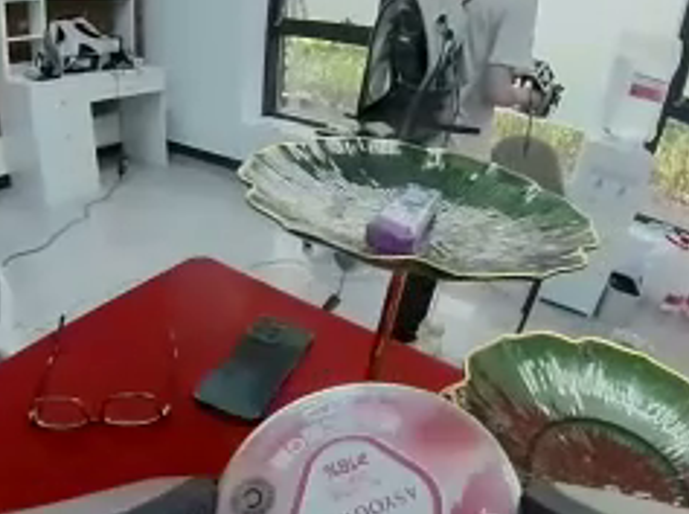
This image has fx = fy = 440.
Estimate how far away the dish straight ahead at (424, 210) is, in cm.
20.1
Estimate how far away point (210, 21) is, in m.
2.864
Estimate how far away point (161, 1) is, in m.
2.949
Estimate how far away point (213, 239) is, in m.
2.353
